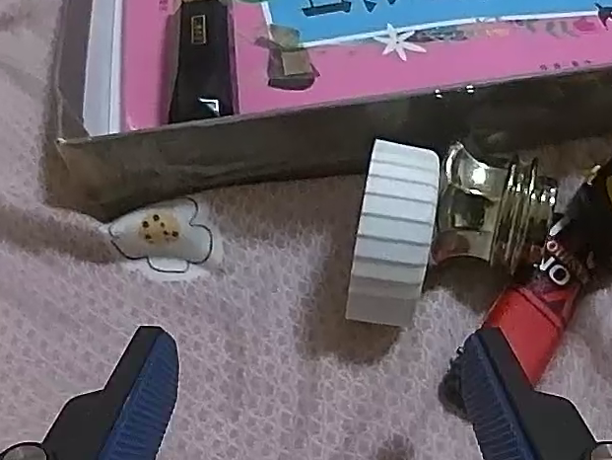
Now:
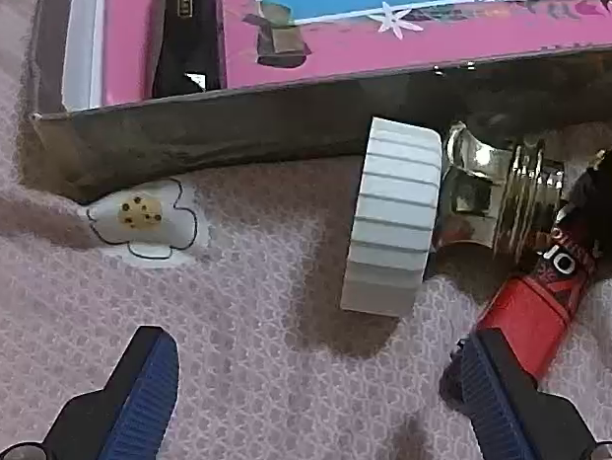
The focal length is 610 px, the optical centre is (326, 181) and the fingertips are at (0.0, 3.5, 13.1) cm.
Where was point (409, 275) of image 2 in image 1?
[408, 288]
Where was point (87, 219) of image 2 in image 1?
[108, 235]
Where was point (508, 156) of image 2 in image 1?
[503, 174]
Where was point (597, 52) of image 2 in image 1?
[594, 71]
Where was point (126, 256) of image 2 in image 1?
[145, 270]
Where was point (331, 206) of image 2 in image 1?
[337, 221]
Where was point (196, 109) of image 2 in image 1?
[210, 132]
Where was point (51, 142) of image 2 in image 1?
[74, 163]
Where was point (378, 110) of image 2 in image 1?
[381, 130]
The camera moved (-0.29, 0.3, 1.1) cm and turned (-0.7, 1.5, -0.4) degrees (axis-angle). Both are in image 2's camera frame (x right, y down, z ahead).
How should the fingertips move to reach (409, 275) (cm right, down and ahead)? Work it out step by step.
Match in image 1: (408, 288)
Lens distortion: small
With the camera's turn undone = (408, 288) rotated by (0.7, -1.5, 0.4) degrees = (391, 281)
Parallax in x = 391 - 409 = -18 px
Pixels from centre = 391 - 326 = 65 px
Depth = (focal length · move right - pixels from centre · move ahead) / parallax = (610 · (-0.29) - 65 · 1.1) / (-18) = (-176.9 - 71.5) / (-18) = -248.4 / (-18) = 13.8 cm
Right of the camera = (x - centre x) · depth / focal length = (409 - 326) · 13.8 / 610 = 1.9 cm
Down from the camera = (y - centre y) · depth / focal length = (275 - 181) · 13.8 / 610 = 2.1 cm
Offset = (right, down, depth) - fingertips = (1.9, 2.1, 13.8) - (0.0, 3.5, 13.1) = (1.9, -1.4, 0.7) cm
Between the fingers? maybe
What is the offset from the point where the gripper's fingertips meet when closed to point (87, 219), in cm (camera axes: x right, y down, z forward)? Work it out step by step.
Match in image 1: (108, 235)
Lens distortion: too large to triangulate
Depth ≈ 16.2 cm
Right of the camera ≈ -6.7 cm
Down from the camera ≈ 1.1 cm
Offset = (right, down, depth) - fingertips = (-6.7, 1.1, 16.2) - (0.0, 3.5, 13.1) = (-6.7, -2.4, 3.1) cm
Between the fingers? no
